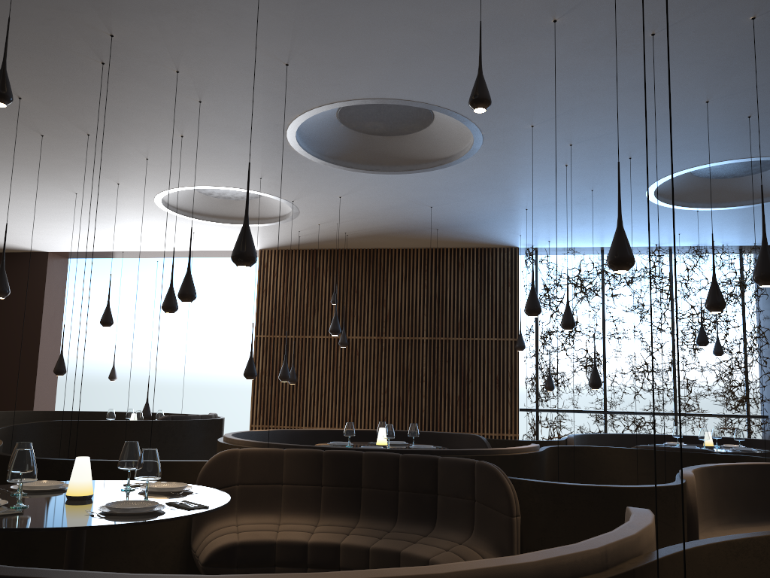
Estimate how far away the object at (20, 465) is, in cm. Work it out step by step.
Edge pixels: (22, 441), (22, 484)
Physical size: about 24.8 cm
Apparent size = 484 - 441 = 43 px
Focal length: about 670 px
Depth = focal length * physical size / apparent size = 670 * 24.8 / 43 = 386.4 cm
